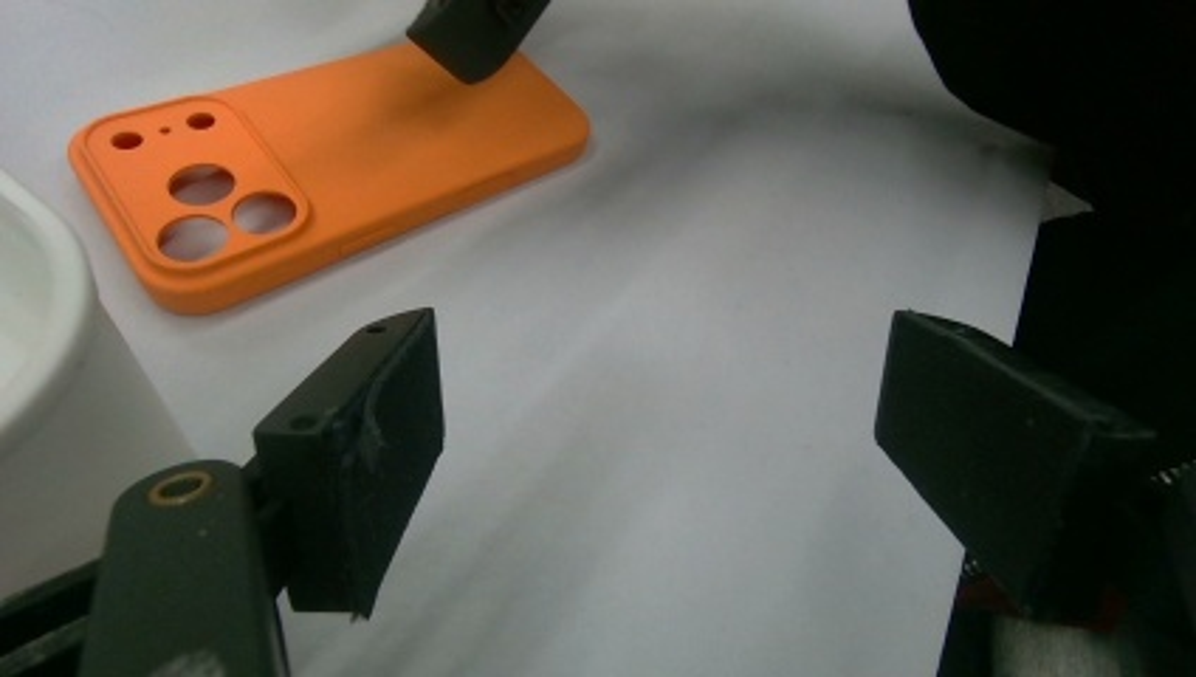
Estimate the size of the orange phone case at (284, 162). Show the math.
Physical size ≈ 15.1 cm
Edge pixels: (113, 236), (525, 60)
Size in the image = √((525 - 113)² + (236 - 60)²) = 448 px
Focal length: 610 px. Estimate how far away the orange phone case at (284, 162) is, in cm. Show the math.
Distance = focal length · physical size / size in the image = 610 · 15.1 / 448 = 20.6 cm
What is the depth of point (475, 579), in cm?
14.6
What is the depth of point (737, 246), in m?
0.23
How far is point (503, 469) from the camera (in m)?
0.16
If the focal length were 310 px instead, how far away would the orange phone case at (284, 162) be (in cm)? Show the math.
Distance = focal length · physical size / size in the image = 310 · 15.1 / 448 = 10.4 cm
